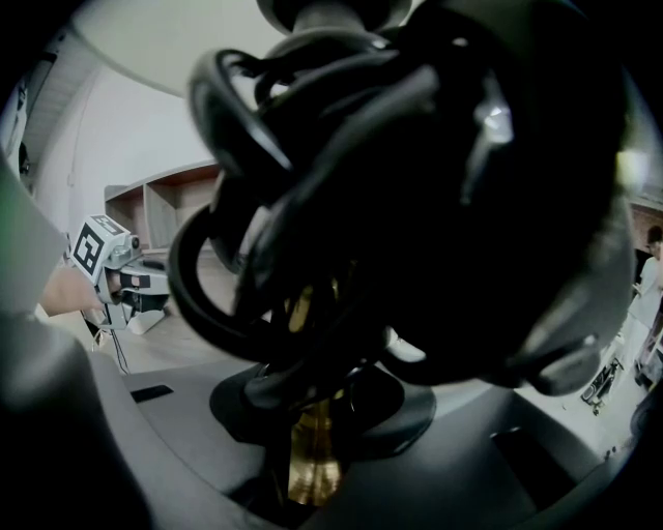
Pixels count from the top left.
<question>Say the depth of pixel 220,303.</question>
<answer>543 millimeters</answer>
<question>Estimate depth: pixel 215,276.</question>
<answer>508 millimeters</answer>
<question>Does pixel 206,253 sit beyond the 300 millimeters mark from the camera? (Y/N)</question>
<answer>Y</answer>
